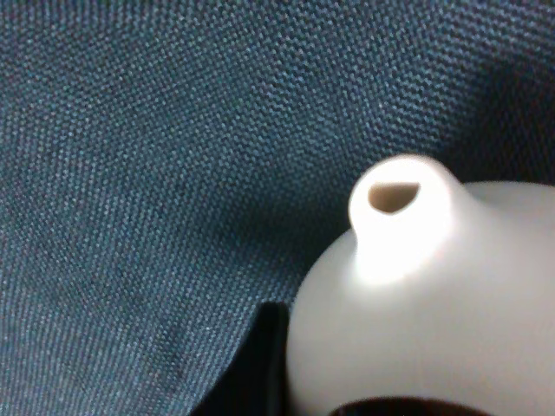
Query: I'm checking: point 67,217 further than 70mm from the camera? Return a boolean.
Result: True
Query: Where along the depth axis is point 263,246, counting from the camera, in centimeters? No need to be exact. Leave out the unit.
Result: 14
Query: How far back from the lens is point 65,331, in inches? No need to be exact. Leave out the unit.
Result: 6
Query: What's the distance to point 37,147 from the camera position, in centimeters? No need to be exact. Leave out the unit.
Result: 14
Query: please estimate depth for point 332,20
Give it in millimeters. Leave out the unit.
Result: 113
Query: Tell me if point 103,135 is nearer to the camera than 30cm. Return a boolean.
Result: True
